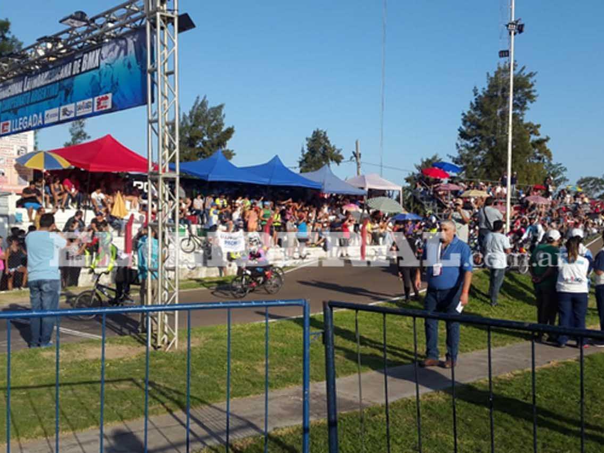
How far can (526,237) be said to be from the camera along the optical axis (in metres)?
20.2

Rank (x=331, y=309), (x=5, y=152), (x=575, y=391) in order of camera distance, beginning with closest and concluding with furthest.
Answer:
(x=331, y=309) < (x=575, y=391) < (x=5, y=152)

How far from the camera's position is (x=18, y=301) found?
14.1 metres

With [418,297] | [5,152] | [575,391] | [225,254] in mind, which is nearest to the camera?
[575,391]

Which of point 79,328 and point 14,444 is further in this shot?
point 79,328

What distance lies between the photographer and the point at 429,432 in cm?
560

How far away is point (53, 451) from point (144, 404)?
1381mm

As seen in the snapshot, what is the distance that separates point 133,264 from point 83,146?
9.36 m

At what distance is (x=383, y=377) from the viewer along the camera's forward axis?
7.52m

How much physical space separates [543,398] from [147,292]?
18.6 ft

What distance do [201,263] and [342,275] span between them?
418 centimetres

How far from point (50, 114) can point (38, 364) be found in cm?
671

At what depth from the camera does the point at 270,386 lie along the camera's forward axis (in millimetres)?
7137

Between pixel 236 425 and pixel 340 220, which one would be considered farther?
pixel 340 220

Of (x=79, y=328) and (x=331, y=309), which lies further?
(x=79, y=328)

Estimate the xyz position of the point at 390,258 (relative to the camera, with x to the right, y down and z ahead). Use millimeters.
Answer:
(2900, 1056, 20776)

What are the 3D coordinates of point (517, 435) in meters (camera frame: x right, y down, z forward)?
(1.86, 1.80, 5.43)

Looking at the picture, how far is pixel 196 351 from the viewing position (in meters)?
8.84

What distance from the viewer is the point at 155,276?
30.9 ft

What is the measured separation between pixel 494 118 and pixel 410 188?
14.5 metres

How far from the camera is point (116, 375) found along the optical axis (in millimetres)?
7618

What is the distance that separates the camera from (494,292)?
42.9ft

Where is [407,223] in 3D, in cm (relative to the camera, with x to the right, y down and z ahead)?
(417, -14, 2517)
